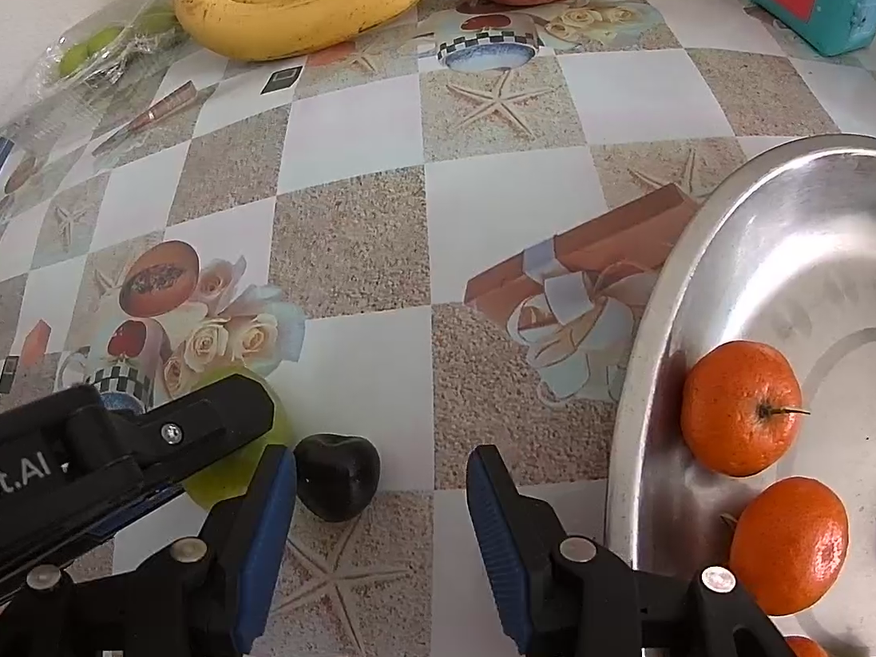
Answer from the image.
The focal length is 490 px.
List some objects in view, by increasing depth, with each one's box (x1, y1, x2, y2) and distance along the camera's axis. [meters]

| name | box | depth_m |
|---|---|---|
| brown oval fruit | [680, 341, 805, 477] | 0.095 |
| black oval fruit | [294, 433, 380, 523] | 0.135 |
| green apple | [184, 366, 294, 511] | 0.135 |
| brown oval fruit | [120, 240, 200, 318] | 0.219 |

